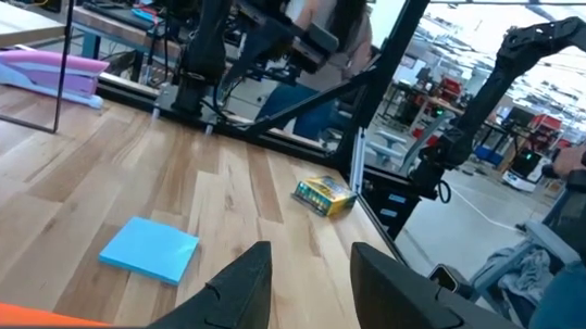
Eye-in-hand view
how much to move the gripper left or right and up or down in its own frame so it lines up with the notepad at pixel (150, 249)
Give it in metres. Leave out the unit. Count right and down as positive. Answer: (-0.148, 0.115)
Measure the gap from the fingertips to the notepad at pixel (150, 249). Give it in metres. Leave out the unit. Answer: 0.291
